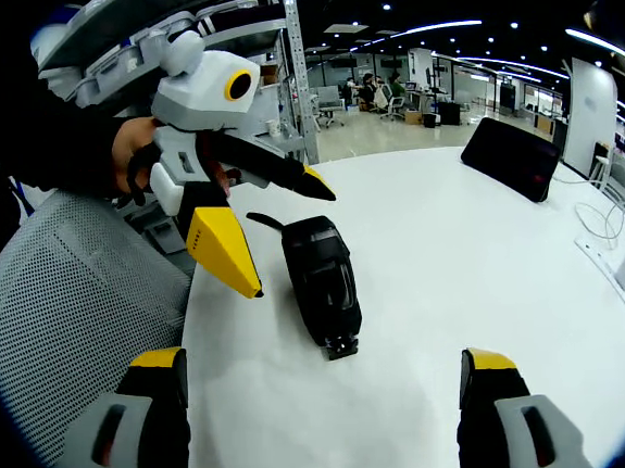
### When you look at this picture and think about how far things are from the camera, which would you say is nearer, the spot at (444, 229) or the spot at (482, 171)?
spot at (444, 229)

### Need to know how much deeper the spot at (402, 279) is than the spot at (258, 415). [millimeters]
89

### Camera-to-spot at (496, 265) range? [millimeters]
209

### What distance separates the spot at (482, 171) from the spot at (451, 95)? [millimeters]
5398

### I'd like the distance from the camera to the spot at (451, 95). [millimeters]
3856

